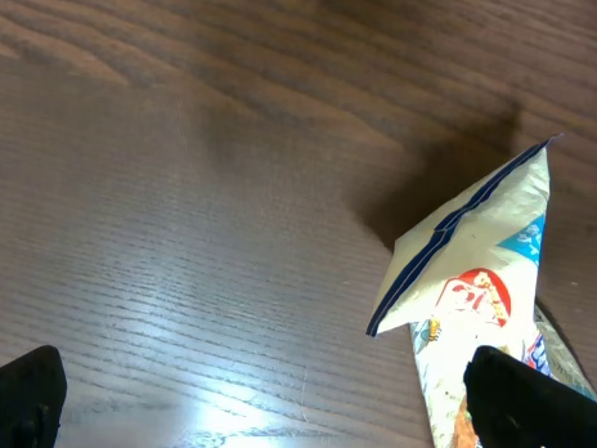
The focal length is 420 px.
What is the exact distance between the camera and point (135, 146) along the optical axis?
0.23 meters

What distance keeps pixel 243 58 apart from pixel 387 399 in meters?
0.23

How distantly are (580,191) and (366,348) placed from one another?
0.16m

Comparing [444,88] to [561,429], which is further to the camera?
[444,88]

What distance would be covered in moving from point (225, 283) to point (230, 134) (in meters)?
0.09

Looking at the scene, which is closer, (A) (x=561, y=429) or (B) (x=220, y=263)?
(A) (x=561, y=429)

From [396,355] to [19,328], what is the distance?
0.755 ft

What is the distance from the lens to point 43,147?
0.22 metres

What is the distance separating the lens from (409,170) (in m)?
0.25

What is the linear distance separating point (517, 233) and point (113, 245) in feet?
0.68

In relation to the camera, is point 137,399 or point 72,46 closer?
point 72,46

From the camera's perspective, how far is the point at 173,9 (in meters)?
0.22

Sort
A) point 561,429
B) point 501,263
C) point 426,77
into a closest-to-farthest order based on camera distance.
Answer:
1. point 561,429
2. point 501,263
3. point 426,77

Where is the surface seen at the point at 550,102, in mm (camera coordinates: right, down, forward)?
(147, -72, 258)

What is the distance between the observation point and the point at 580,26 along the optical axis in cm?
25.4

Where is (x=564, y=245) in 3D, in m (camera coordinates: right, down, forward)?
(0.163, 0.013, 0.271)

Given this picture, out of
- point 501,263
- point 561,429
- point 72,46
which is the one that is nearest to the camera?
point 561,429

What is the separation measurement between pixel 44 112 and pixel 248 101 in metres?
0.12

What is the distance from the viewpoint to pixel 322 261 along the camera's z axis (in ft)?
0.83

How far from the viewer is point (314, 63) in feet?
0.78

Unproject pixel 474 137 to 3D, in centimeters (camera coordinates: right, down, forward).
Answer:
(10.3, -5.1, 25.5)

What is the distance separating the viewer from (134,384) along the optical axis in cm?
24.7

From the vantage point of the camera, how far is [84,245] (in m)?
0.23
